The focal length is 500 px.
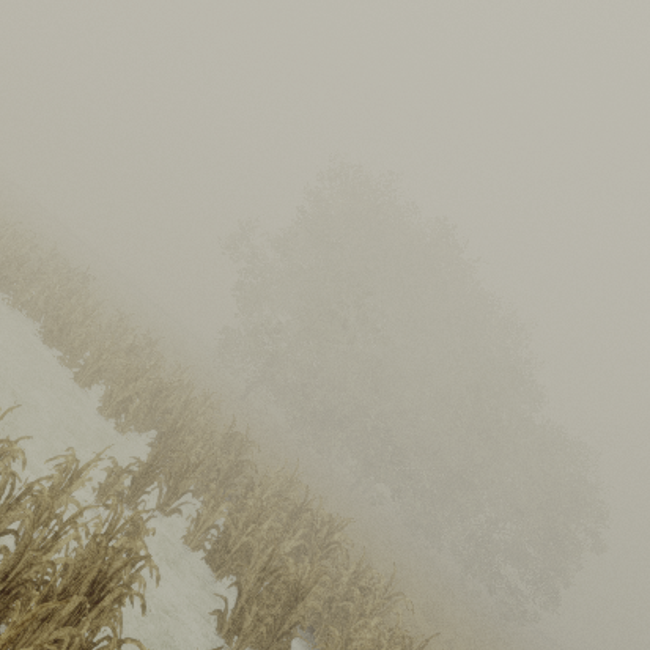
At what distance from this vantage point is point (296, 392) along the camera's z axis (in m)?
32.2

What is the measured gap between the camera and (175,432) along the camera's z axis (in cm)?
1278

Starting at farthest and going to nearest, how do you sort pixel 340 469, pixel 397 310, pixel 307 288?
1. pixel 340 469
2. pixel 397 310
3. pixel 307 288

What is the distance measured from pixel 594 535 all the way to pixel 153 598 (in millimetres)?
30384

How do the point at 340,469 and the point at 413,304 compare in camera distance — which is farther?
the point at 340,469

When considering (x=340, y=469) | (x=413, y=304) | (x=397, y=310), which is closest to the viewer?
(x=397, y=310)

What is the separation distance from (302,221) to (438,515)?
19989mm

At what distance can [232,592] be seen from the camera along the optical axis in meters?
10.7

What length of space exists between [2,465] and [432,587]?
24442 millimetres

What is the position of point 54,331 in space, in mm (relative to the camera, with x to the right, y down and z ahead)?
(-7964, 163, 14151)

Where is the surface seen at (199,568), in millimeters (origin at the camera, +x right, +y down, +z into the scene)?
(-2583, 4823, 10587)

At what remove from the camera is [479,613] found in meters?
29.1

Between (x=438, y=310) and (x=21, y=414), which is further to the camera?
(x=438, y=310)

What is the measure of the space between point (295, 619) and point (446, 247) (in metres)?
27.0

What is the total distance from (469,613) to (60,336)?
23.5 meters

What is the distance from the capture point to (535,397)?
110ft

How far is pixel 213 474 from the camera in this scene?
1289cm

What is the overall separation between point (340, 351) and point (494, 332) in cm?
1019

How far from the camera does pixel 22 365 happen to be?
42.5 ft

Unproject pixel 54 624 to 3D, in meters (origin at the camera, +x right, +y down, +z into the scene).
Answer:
(-2.51, 2.72, 4.77)

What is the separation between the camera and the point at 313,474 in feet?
95.5

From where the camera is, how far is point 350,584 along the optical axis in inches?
450

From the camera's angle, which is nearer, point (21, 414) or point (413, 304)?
point (21, 414)
